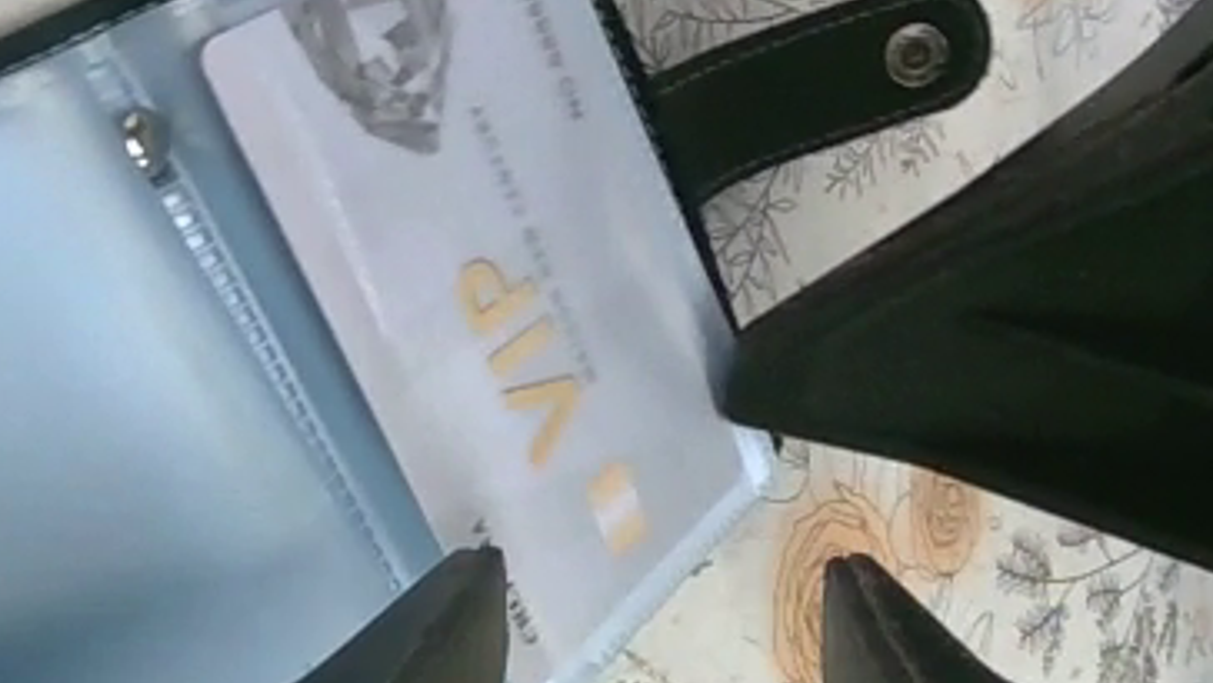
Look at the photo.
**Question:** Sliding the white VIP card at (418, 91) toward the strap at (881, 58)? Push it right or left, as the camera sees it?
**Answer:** right

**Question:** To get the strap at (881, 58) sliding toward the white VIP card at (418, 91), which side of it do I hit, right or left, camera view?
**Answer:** right

